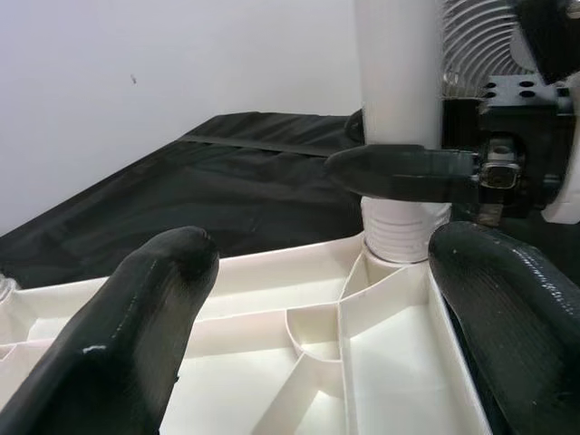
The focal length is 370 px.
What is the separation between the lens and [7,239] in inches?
17.30

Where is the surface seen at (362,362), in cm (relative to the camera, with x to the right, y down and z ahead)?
(3.6, 7.6, 18.9)

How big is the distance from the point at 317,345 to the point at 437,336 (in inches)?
2.55

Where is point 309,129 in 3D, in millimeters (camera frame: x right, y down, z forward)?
(23, -114, 484)

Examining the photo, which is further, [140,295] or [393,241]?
[393,241]

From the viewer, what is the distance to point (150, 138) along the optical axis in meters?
0.563

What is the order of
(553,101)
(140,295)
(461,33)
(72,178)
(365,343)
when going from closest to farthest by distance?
(140,295), (553,101), (365,343), (461,33), (72,178)

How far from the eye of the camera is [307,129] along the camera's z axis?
1.594 feet

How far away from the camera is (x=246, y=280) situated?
24.6 centimetres

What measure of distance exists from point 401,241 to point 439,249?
4.50 inches

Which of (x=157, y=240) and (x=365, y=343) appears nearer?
(x=157, y=240)

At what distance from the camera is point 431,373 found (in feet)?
0.569

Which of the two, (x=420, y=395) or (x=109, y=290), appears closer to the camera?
(x=109, y=290)

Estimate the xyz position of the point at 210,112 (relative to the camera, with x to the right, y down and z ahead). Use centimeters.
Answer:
(-14.0, -17.6, 63.2)

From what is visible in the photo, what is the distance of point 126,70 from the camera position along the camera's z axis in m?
0.521

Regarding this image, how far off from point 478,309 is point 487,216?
3.89 inches

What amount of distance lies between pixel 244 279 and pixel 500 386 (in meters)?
0.189

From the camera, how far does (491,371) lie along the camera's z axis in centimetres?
7.5

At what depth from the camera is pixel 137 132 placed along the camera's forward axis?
1.791 ft

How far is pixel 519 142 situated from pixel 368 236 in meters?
0.097

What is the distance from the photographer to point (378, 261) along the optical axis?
0.218m

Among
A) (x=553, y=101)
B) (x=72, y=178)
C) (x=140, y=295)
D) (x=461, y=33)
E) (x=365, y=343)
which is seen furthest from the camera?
(x=72, y=178)

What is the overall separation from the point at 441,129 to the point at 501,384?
0.137 metres
